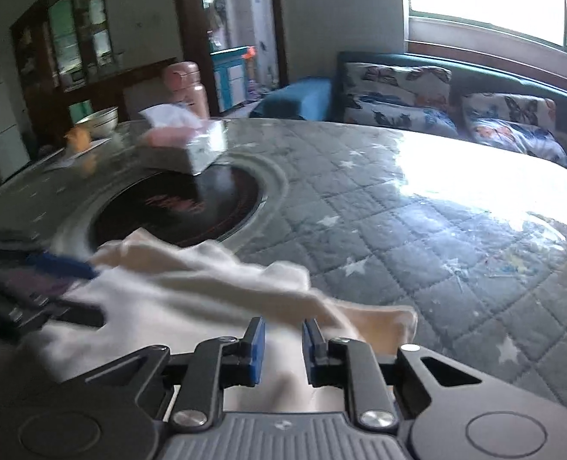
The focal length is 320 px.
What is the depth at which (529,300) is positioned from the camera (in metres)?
0.20

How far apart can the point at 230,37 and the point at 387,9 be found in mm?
2837

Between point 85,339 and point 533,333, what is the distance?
0.34 metres

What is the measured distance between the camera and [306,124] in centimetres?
58.2

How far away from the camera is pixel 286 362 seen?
0.15m

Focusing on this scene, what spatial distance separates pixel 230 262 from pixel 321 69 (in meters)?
1.93

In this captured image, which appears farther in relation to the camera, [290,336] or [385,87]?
[385,87]

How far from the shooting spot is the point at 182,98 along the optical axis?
541 millimetres

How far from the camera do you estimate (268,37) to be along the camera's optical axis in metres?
3.97

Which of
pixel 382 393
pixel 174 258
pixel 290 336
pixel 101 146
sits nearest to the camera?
pixel 382 393

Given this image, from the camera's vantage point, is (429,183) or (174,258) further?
(429,183)

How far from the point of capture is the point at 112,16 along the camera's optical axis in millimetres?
2096

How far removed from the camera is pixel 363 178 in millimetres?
387

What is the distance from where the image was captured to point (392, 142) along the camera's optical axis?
48.5 centimetres

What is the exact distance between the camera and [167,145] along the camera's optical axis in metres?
0.43

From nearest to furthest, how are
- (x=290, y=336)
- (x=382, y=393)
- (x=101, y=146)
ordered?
(x=382, y=393) → (x=290, y=336) → (x=101, y=146)

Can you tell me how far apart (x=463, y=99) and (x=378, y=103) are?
51.3 centimetres

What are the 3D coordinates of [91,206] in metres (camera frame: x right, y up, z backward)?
(-0.280, 0.038, -0.402)

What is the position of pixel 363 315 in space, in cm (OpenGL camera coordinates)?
(5.2, -5.5, -19.5)

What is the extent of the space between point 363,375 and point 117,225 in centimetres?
36.5

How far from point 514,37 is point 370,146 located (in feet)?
7.64

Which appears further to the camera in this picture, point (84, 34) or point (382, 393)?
point (84, 34)

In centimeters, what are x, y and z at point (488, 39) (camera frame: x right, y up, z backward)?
(150.5, 145.3, -166.2)
